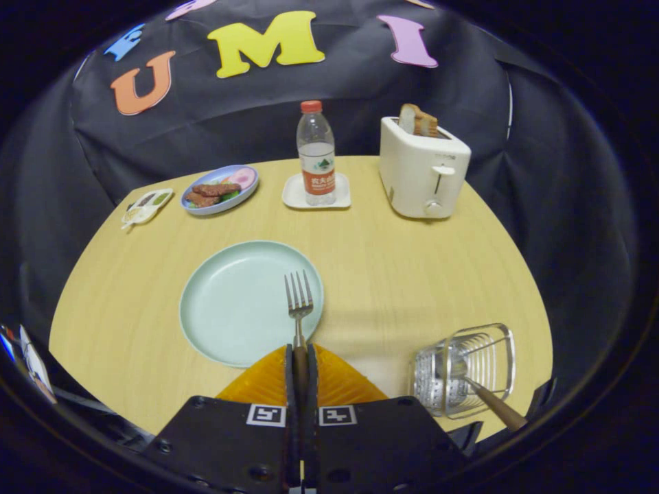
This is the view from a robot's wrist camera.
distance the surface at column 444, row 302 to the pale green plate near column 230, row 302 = 30 centimetres
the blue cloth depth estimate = can't see any blue cloth
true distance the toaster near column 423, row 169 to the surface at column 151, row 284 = 53 centimetres
